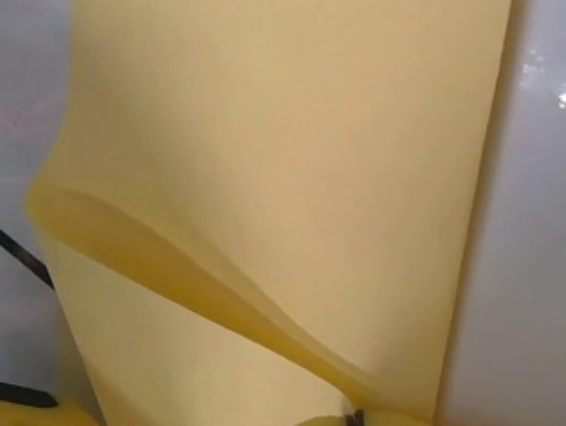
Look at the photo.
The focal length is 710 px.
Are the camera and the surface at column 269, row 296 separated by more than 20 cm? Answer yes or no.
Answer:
No.
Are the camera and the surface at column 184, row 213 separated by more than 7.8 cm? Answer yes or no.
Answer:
Yes.
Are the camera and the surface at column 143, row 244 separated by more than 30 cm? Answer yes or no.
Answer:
No.
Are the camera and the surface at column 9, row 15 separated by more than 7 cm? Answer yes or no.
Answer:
Yes.
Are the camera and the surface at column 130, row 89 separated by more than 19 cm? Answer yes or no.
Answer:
No.
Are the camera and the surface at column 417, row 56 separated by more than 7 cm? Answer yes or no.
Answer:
Yes.
